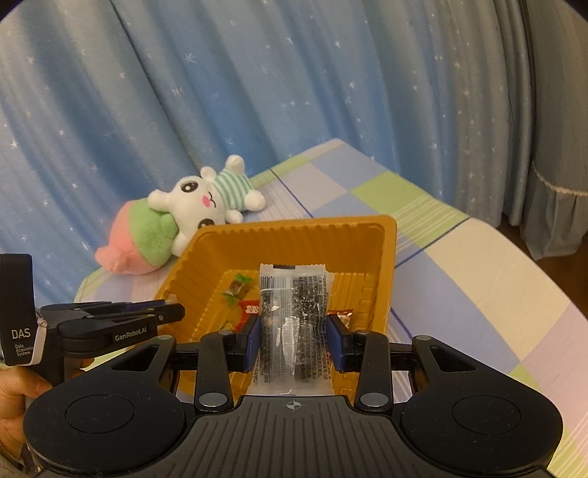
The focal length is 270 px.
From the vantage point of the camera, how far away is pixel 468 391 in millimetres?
53

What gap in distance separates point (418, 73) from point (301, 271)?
0.718 metres

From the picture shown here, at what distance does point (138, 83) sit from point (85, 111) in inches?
8.23

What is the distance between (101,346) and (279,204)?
1.270 ft

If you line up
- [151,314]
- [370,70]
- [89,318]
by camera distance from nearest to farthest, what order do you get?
1. [89,318]
2. [151,314]
3. [370,70]

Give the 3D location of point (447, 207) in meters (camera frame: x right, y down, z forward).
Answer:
(0.213, -0.065, 0.334)

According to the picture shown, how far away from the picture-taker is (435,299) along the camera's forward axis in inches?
10.19

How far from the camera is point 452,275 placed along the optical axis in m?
0.268

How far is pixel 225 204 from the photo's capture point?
0.468 meters

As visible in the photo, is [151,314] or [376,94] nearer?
[151,314]

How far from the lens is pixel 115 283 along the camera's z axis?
53.3 cm

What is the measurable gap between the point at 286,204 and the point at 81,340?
1.293 ft

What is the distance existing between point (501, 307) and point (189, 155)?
2.160 feet

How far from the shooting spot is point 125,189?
2.103 ft

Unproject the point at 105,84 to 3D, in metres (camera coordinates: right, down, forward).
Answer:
(-0.388, -0.352, 0.386)

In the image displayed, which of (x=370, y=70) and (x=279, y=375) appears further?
(x=370, y=70)

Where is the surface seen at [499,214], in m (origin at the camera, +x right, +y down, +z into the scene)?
(1.006, -0.196, 1.059)

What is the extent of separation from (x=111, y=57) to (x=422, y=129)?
823 mm

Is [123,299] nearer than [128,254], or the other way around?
[128,254]

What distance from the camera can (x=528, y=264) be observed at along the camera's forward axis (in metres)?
0.228

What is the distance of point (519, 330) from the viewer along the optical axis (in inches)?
7.56

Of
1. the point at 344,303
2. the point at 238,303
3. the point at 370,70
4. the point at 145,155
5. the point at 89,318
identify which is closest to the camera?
the point at 89,318

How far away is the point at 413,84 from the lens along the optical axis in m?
0.596
